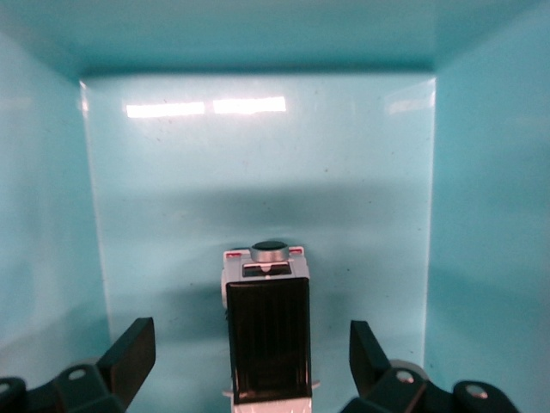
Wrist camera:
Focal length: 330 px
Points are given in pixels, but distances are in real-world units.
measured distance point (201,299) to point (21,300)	10.3 cm
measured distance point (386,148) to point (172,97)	13.8 cm
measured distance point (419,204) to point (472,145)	5.4 cm
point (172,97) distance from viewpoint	19.8 cm
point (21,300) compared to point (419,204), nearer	point (21,300)
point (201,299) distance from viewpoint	22.2 cm
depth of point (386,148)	21.7 cm
